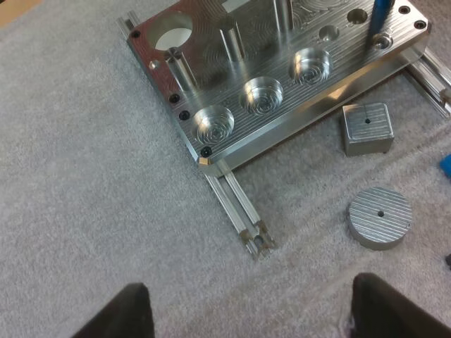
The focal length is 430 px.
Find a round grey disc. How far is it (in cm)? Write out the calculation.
Location: (379, 210)
Endpoints: (380, 188), (380, 249)
Apparent size = 249 - 188 = 61 px
Real size ≈ 5.2 cm
Distance = focal length * real size / apparent size = 430 * 5.2 / 61 = 36.7 cm
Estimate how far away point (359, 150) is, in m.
0.403
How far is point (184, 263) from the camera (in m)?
0.409
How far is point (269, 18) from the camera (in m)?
0.424
